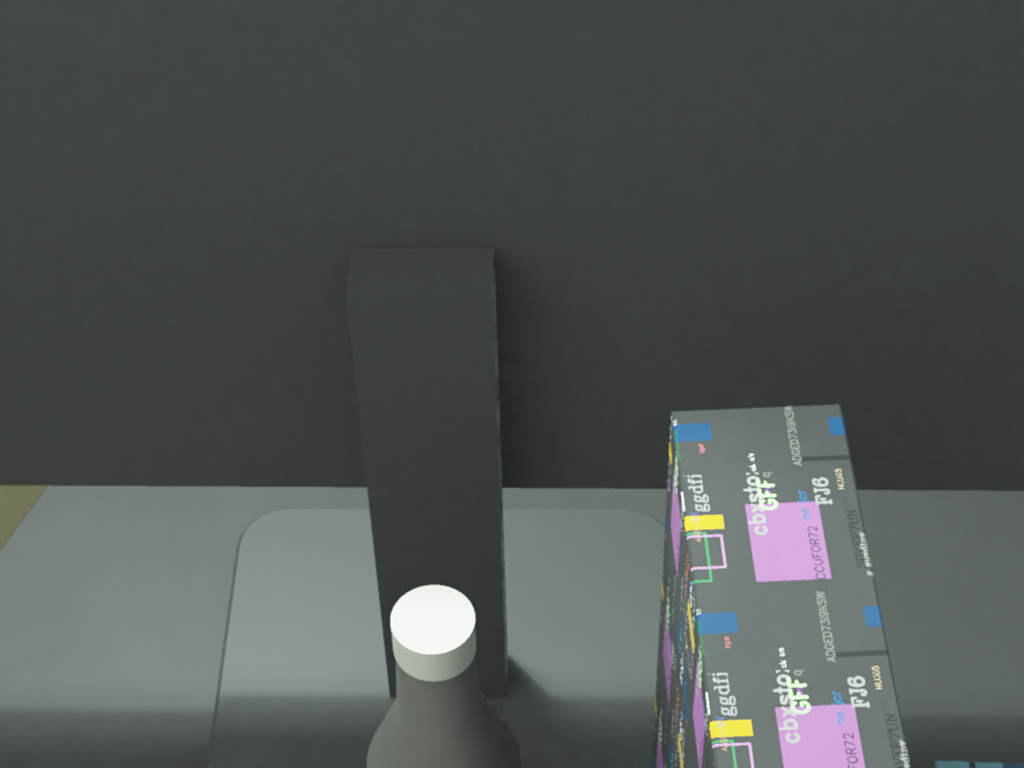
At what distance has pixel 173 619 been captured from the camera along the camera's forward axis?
3.418ft

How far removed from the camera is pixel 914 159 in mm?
776

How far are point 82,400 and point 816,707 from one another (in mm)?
378

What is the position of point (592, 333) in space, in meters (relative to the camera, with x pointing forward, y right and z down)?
(0.848, 0.032, -0.020)

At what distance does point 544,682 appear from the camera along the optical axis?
1.00 meters

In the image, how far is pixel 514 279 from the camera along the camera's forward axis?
0.83 meters

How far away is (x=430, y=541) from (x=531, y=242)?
161 mm

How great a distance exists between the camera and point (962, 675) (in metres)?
1.01

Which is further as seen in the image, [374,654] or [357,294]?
[374,654]

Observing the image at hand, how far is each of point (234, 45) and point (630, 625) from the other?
0.40m

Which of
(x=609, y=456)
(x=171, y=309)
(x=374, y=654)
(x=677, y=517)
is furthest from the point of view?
(x=374, y=654)

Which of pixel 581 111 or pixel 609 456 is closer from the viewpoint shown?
pixel 581 111

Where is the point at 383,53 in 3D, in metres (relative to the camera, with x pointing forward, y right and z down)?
(0.744, -0.045, -0.116)

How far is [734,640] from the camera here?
654 millimetres

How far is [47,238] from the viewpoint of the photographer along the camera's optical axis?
0.81 meters

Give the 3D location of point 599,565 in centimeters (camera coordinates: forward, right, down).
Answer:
(104.7, 4.3, 9.0)

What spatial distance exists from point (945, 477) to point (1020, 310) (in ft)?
0.34

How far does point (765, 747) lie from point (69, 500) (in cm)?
55.7

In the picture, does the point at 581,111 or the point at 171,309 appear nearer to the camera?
the point at 581,111

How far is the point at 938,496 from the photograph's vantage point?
1085 mm

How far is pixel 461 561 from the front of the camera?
3.010 feet

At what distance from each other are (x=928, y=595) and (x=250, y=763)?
34.0 cm

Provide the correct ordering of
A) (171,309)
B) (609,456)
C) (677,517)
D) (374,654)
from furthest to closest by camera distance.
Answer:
1. (374,654)
2. (609,456)
3. (171,309)
4. (677,517)
